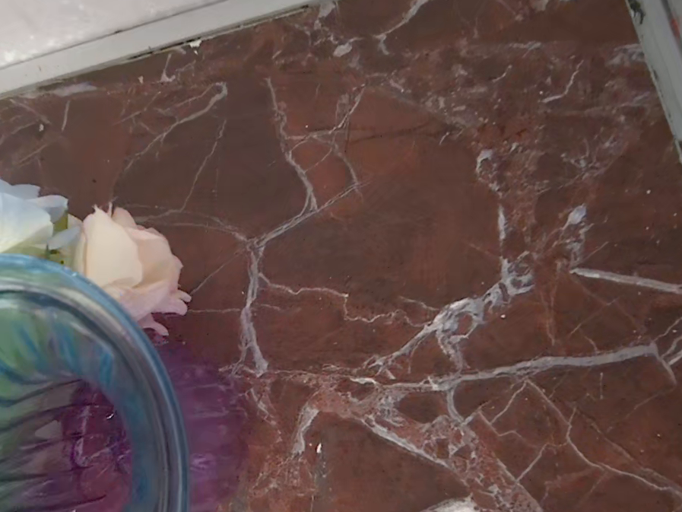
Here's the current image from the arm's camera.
pixel [43, 178] depth (from camera) (inches)	13.4
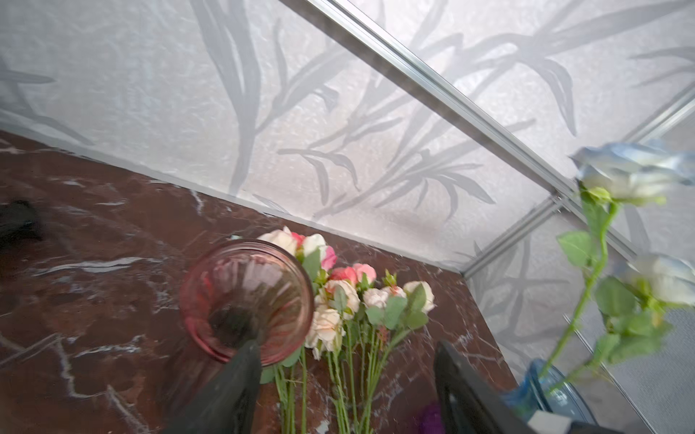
pixel [206, 247] depth (from camera) (inches)	16.8
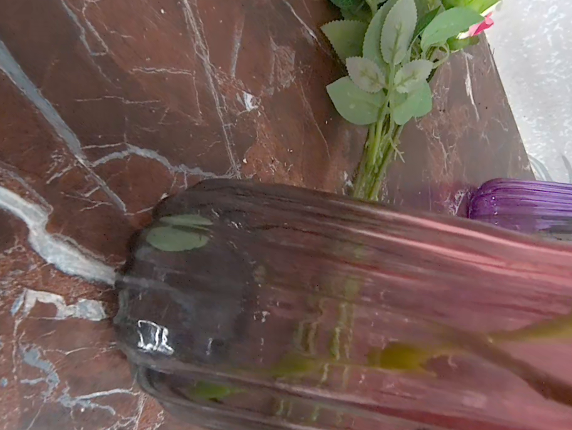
pixel [302, 45] depth (from camera) (inches)	11.3
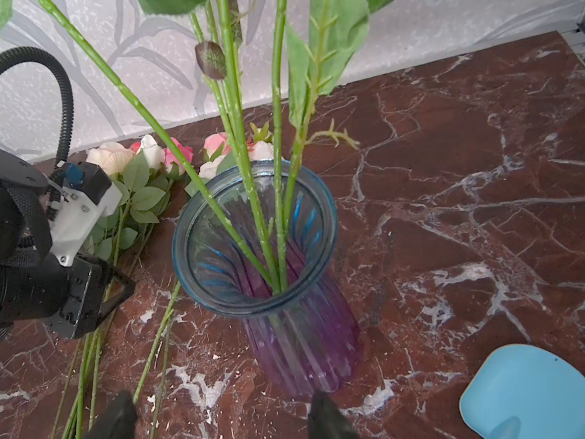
pixel [468, 235] depth (from camera) (inches)	16.3
